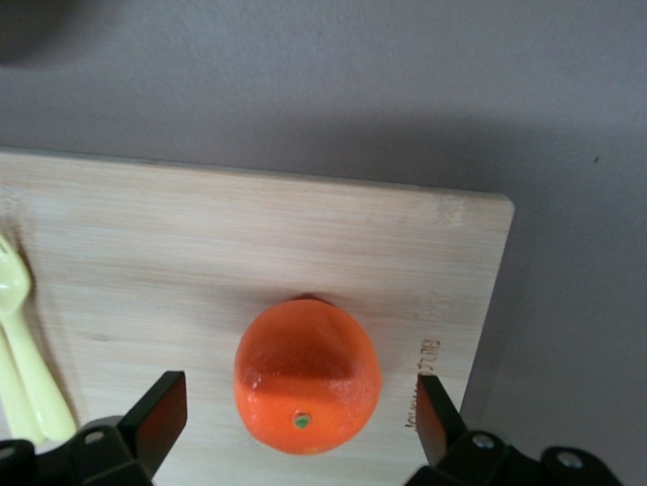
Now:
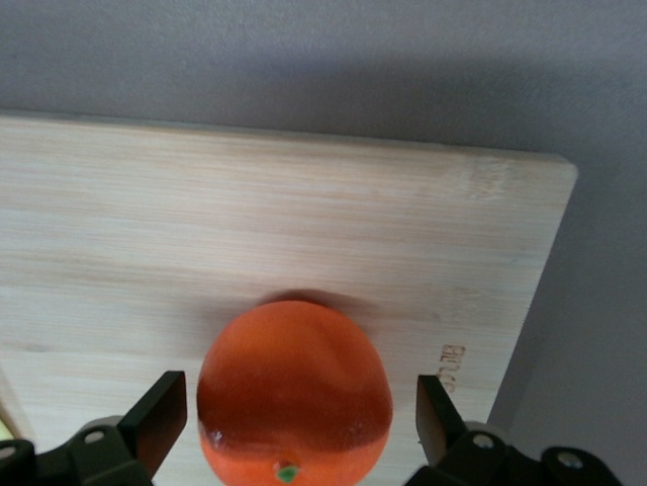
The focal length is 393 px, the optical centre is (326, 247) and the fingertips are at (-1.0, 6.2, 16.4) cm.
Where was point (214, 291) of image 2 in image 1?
[246, 292]
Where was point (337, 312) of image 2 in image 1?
[340, 310]
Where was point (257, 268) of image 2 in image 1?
[280, 275]
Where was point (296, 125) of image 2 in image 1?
[313, 170]
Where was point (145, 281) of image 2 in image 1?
[193, 284]
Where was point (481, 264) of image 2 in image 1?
[449, 274]
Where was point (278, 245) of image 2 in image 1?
[296, 257]
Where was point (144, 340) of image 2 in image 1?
[187, 332]
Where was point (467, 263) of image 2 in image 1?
[438, 273]
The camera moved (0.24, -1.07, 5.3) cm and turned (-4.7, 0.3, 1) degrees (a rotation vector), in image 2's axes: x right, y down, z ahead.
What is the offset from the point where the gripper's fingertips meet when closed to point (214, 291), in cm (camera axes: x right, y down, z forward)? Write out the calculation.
Match in image 1: (246, 292)
Lens distortion: small
Without the rotation = (246, 292) rotated by (4.7, -0.3, -1) degrees = (245, 261)
Parallax in x = 245 - 214 = 31 px
Pixels from centre = 245 - 326 = -81 px
Depth = (focal length × move right - pixels from centre × move ahead) / parallax = (393 × 0.24 - (-81) × 5.3) / 31 = (94.32 - (-429.3)) / 31 = 523.62 / 31 = 16.9 cm
Right of the camera = (x - centre x) × depth / focal length = (214 - 326) × 16.9 / 393 = -4.8 cm
Down from the camera = (y - centre y) × depth / focal length = (291 - 247) × 16.9 / 393 = 1.9 cm
From the fingertips = (right, down, depth) - fingertips = (-4.8, 1.9, 16.9) - (-1.0, 6.2, 16.4) = (-3.8, -4.3, 0.5) cm
Between the fingers? no
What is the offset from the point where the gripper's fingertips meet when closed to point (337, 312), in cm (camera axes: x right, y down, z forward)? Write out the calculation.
Match in image 1: (340, 310)
Lens distortion: small
Without the rotation = (340, 310) rotated by (4.7, -0.3, -1) degrees = (339, 277)
Parallax in y = 277 - 312 = -35 px
Pixels from centre = 277 - 247 = 30 px
Depth = (focal length × move down - pixels from centre × move ahead) / parallax = (393 × (-1.07) - 30 × 5.3) / (-35) = (-420.51 - 159) / (-35) = -579.51 / (-35) = 16.6 cm
Right of the camera = (x - centre x) × depth / focal length = (337 - 326) × 16.6 / 393 = 0.5 cm
Down from the camera = (y - centre y) × depth / focal length = (312 - 247) × 16.6 / 393 = 2.7 cm
From the fingertips = (right, down, depth) - fingertips = (0.5, 2.7, 16.6) - (-1.0, 6.2, 16.4) = (1.5, -3.5, 0.2) cm
Between the fingers? no
